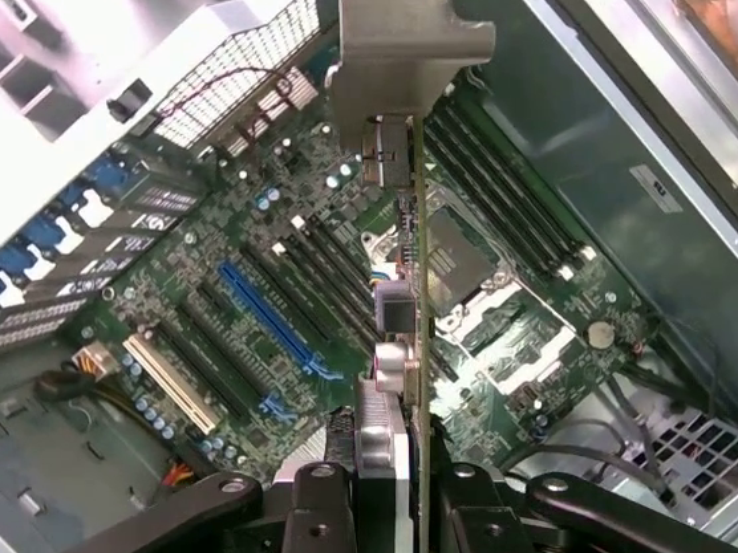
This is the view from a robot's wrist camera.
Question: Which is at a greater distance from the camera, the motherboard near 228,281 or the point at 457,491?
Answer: Farther: the motherboard near 228,281

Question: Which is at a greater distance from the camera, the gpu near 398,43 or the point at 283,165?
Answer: Farther: the point at 283,165

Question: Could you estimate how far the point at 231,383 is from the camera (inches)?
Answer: It's roughly 14.6 in from the lens.

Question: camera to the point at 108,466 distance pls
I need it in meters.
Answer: Close to 0.315 m.

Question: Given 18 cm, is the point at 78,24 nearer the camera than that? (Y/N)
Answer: N

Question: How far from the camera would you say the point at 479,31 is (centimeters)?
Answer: 9.0 cm, roughly.

